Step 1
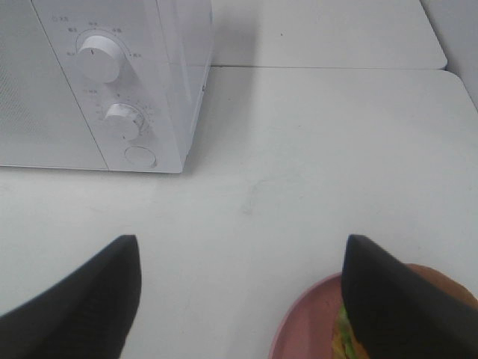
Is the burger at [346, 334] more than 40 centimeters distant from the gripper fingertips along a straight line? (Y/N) N
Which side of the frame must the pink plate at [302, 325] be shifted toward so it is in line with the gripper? left
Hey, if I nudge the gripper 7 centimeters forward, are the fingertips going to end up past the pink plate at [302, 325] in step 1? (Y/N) N
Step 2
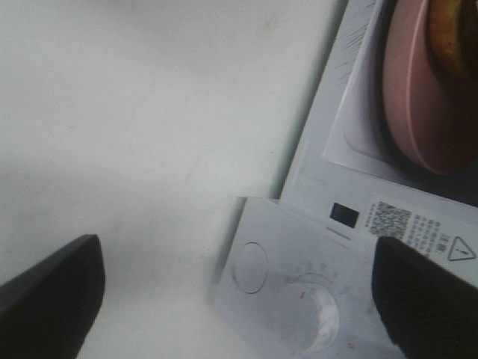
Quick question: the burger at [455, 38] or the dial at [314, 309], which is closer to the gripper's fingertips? dial
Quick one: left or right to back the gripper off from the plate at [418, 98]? left
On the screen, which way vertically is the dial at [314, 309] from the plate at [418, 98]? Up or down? down
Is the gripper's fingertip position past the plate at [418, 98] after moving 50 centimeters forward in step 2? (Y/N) Y
